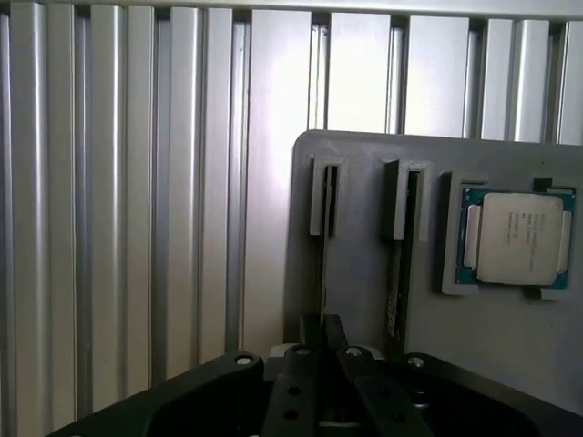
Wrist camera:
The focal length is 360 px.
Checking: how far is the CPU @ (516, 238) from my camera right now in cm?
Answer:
~16.3 centimetres.
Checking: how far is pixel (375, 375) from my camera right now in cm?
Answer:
~9.2 centimetres.
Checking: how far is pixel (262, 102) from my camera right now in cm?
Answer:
~18.1 centimetres.
